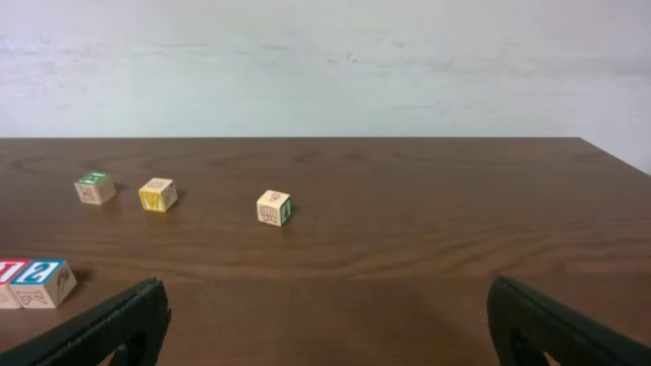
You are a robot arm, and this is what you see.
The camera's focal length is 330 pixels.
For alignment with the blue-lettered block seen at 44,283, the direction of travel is left.
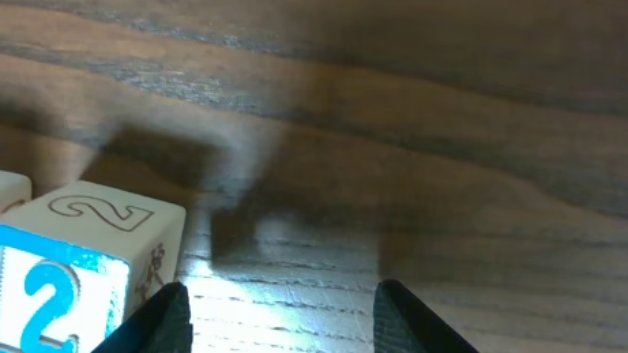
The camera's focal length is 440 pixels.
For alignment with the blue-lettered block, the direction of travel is left.
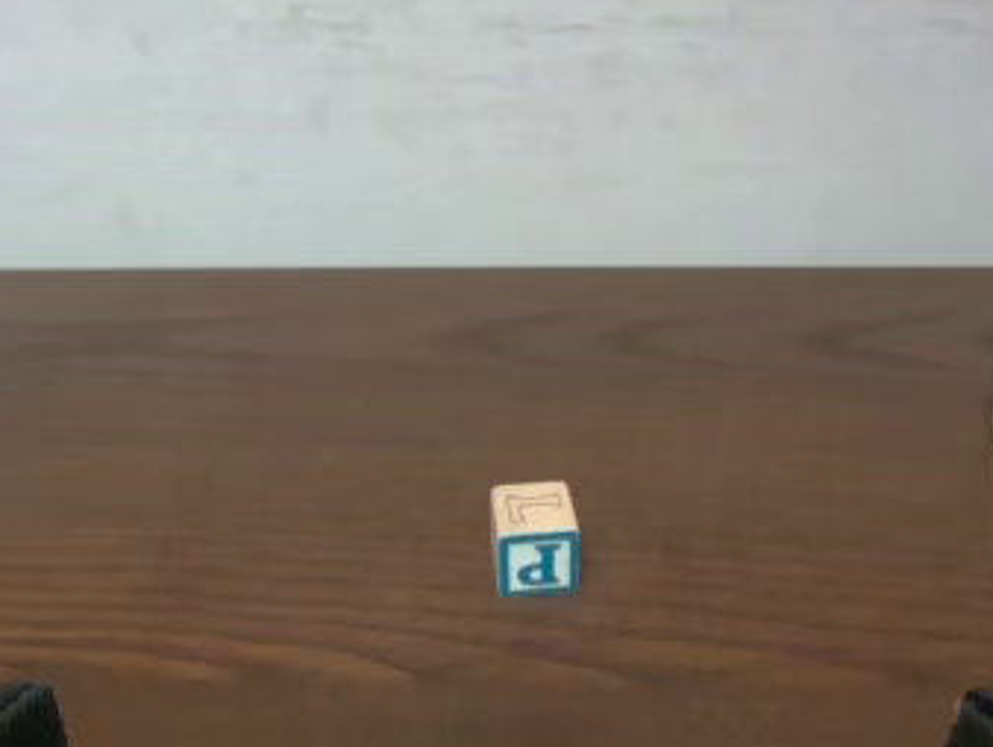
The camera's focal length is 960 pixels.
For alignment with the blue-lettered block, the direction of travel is right.
